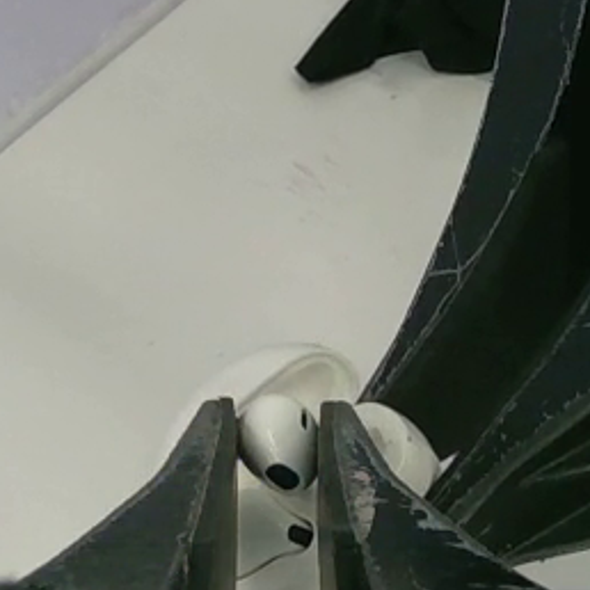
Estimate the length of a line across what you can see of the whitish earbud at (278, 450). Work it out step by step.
Actual size ≈ 1.5 cm
Edge pixels: (278, 394), (278, 490)
Size in the image = 490 − 394 = 96 px
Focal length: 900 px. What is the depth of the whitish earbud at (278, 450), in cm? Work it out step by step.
Depth = focal length × actual size / size in the image = 900 × 1.5 / 96 = 14.1 cm
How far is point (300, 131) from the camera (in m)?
0.659
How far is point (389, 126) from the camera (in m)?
0.643
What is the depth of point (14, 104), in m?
0.712
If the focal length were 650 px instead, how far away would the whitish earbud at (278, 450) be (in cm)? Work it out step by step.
Depth = focal length × actual size / size in the image = 650 × 1.5 / 96 = 10.2 cm
